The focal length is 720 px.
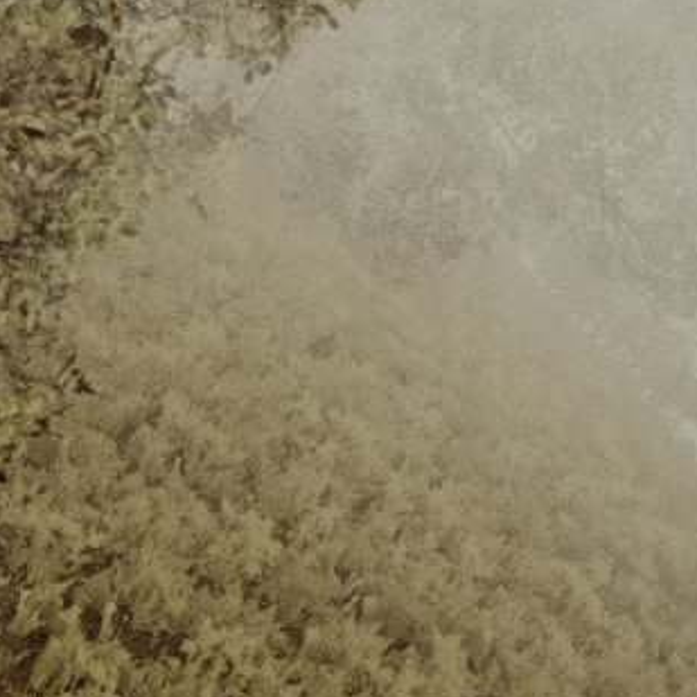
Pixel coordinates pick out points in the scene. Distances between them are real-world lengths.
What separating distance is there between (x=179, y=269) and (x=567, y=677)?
654cm

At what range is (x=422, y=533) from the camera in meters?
8.80

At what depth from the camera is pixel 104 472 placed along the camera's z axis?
6754 millimetres

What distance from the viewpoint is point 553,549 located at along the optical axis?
9.22 metres

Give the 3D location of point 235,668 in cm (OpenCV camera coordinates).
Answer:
(-75, 217, 577)

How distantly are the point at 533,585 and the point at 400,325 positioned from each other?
4874mm

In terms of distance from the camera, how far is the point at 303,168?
48.7 ft

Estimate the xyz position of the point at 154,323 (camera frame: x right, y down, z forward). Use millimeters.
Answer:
(-2169, -361, 8617)

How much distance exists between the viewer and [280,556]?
6998 millimetres

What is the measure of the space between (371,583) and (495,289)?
11554 millimetres

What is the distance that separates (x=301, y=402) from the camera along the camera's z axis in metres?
8.68

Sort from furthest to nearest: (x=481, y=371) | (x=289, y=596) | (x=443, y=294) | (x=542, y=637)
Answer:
(x=443, y=294) → (x=481, y=371) → (x=542, y=637) → (x=289, y=596)

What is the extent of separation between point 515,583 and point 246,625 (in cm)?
385

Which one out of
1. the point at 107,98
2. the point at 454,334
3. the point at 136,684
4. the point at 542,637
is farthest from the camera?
the point at 454,334

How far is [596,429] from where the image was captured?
13.2 m

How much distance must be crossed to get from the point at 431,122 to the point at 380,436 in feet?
31.1

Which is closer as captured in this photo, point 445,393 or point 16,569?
point 16,569

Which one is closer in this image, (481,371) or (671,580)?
(671,580)

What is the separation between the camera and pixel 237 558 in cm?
665

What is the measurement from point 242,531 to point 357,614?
151 centimetres

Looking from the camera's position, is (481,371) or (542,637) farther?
(481,371)

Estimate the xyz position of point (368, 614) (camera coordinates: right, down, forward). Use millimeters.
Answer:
(240, 2354, 7281)

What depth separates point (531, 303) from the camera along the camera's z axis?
18847 mm
